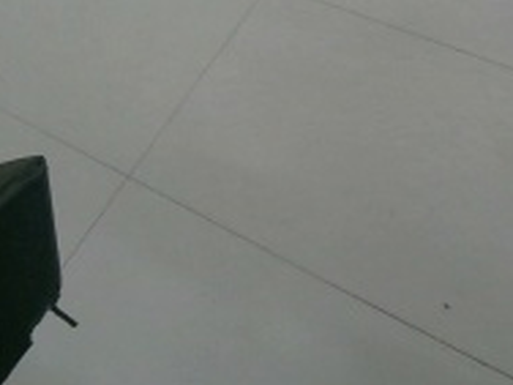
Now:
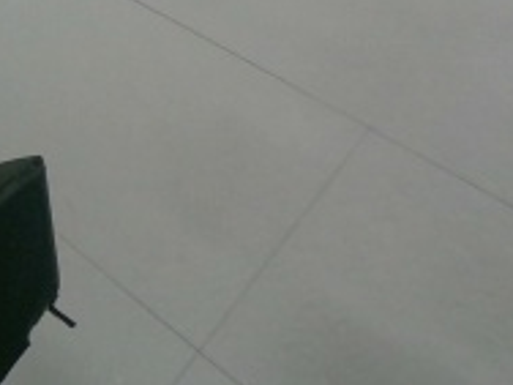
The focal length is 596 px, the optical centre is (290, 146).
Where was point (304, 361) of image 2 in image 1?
[223, 171]
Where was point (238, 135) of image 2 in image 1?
[152, 3]
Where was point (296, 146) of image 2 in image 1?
[205, 5]
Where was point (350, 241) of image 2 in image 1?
[258, 73]
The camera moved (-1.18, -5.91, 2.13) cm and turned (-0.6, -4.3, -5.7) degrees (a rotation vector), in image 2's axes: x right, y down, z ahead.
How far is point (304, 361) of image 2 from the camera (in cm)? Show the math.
Match in image 1: (223, 171)
Lens distortion: small
Without the rotation = (223, 171) rotated by (0.6, 4.3, 5.7) degrees = (266, 160)
Shift in y = 160 - 361 = -201 px
Pixels from centre = 160 - 146 = 14 px
Depth = (focal length * move down - pixels from centre * move ahead) / shift = (596 * (-5.91) - 14 * 2.13) / (-201) = (-3522.36 - 29.82) / (-201) = -3552.18 / (-201) = 17.7 cm
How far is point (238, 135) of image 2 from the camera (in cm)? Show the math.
Match in image 1: (152, 3)
Lens distortion: small
Without the rotation = (152, 3) rotated by (0.6, 4.3, 5.7) degrees = (213, -12)
Shift in y = -12 - 135 = -147 px
Pixels from centre = -12 - 146 = -158 px
Depth = (focal length * move down - pixels from centre * move ahead) / shift = (596 * (-5.91) - (-158) * 2.13) / (-147) = (-3522.36 - (-336.54)) / (-147) = -3185.82 / (-147) = 21.7 cm
